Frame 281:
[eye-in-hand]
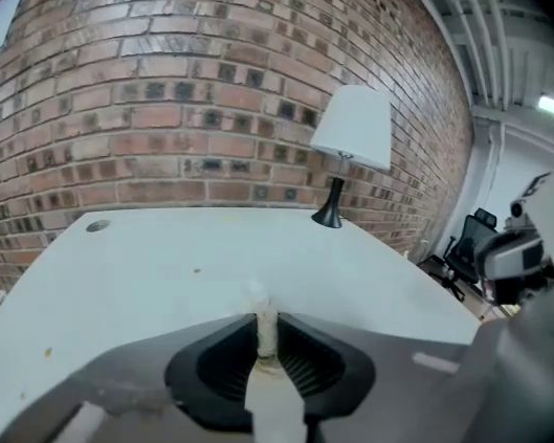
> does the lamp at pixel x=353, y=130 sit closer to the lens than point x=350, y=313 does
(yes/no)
No
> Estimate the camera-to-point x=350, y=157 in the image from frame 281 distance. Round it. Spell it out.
Forty-one centimetres
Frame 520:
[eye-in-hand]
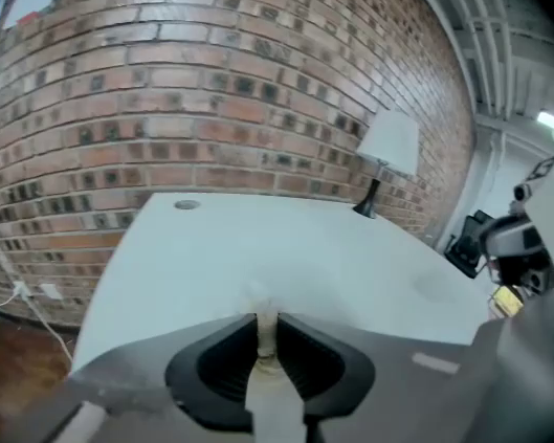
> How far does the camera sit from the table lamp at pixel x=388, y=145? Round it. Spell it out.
Forty-one centimetres
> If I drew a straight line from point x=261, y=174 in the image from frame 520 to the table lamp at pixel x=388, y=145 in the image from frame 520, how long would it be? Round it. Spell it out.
Forty centimetres
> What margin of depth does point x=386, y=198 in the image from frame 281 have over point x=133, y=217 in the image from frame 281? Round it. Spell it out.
Forty-seven centimetres
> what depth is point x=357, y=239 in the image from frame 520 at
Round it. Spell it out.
Thirty-five centimetres
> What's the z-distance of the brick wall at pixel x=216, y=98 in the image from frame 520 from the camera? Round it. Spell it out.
Thirty-two centimetres
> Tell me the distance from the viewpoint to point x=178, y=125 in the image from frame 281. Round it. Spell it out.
Thirty centimetres
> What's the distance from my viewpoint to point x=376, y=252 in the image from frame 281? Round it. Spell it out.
Thirty-five centimetres
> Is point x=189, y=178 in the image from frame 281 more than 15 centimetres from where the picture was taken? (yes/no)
Yes
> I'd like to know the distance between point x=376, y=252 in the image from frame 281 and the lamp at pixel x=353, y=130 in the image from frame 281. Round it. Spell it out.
Twenty-nine centimetres
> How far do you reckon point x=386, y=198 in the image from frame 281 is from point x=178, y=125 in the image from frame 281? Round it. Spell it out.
Ninety-three centimetres
